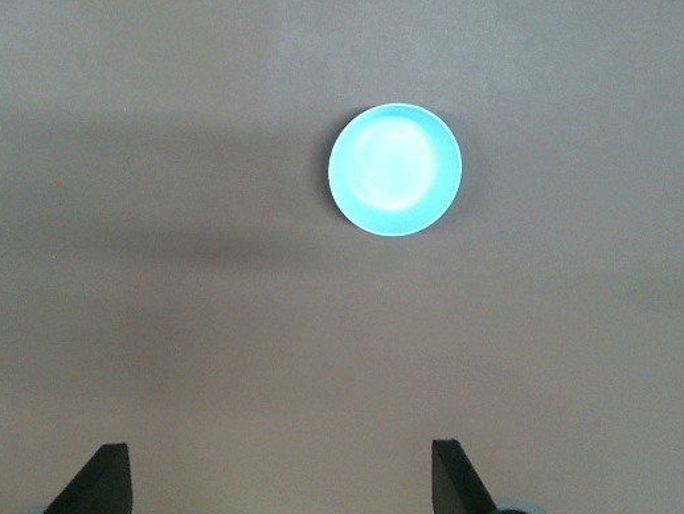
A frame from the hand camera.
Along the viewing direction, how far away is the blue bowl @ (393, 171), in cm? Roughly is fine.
Its depth is about 50 cm.
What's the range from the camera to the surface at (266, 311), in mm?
549 mm or so.
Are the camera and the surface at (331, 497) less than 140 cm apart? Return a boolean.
True
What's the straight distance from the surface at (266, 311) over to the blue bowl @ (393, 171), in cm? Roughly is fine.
That's roughly 20 cm.
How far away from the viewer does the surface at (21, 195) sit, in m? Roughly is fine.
It's 0.51 m away.
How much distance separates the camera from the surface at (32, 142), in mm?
Close to 489 mm.
